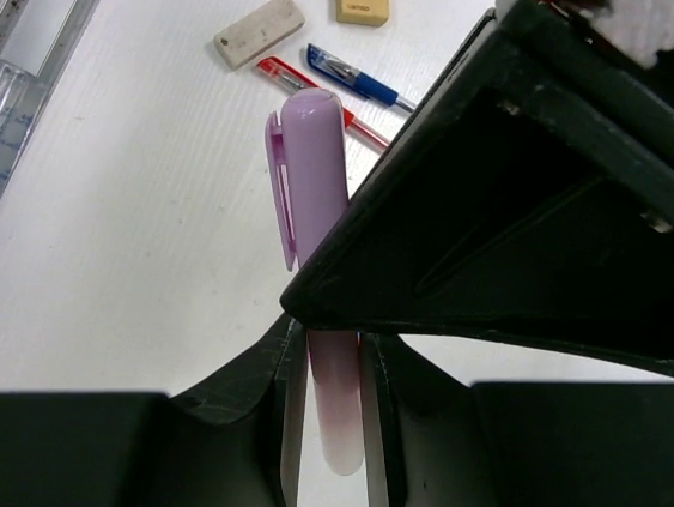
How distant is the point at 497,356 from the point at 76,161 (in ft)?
0.970

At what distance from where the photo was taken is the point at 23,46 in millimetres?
245

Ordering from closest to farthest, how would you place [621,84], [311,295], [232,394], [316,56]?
[621,84], [232,394], [311,295], [316,56]

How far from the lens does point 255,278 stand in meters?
0.280

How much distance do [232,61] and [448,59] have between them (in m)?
0.149

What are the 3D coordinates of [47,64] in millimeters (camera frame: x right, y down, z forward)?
(-154, -101, 246)

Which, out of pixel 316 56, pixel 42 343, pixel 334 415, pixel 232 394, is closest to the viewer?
pixel 232 394

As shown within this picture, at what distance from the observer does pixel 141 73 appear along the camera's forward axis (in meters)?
0.259

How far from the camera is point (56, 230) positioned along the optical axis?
246 millimetres

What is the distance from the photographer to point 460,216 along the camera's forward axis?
0.084m

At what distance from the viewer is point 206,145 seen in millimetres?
271

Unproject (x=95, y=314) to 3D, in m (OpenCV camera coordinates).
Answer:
(-0.130, 0.033, 0.252)

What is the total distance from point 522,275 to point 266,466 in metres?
0.056

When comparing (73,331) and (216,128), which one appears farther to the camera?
(216,128)

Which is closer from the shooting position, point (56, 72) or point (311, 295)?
point (311, 295)

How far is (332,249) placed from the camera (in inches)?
3.68

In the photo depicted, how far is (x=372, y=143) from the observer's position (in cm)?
30.4

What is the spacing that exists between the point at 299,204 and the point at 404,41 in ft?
0.809

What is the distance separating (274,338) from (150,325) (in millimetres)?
175

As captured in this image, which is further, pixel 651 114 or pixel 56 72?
pixel 56 72

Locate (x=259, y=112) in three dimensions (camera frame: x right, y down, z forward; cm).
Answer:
(-4.7, -8.4, 28.1)

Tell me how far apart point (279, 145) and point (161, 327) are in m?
0.187

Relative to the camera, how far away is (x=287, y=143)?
10.4 cm
